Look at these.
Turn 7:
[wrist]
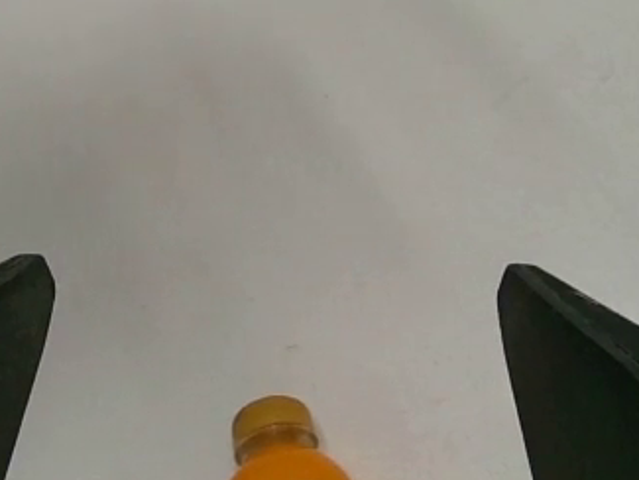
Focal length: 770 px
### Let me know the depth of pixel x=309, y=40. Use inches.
21.1

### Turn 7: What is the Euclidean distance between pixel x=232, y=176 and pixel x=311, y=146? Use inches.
2.1

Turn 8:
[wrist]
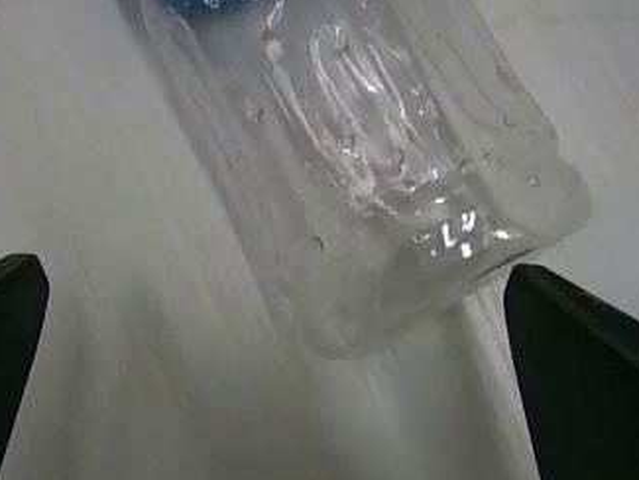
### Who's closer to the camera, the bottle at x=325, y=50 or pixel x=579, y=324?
pixel x=579, y=324

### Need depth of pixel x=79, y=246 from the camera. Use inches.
7.7

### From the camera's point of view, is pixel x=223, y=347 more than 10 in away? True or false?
false

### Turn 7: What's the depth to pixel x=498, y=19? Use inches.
19.7

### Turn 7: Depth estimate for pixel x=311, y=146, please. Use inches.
19.2

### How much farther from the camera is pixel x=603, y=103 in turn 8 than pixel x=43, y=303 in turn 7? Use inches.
1.8

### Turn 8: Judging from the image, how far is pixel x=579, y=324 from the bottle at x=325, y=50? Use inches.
4.4

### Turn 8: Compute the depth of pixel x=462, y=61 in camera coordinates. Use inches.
7.8

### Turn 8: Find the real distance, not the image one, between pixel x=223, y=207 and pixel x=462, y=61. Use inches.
2.9

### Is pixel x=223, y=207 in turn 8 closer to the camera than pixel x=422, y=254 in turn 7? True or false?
true

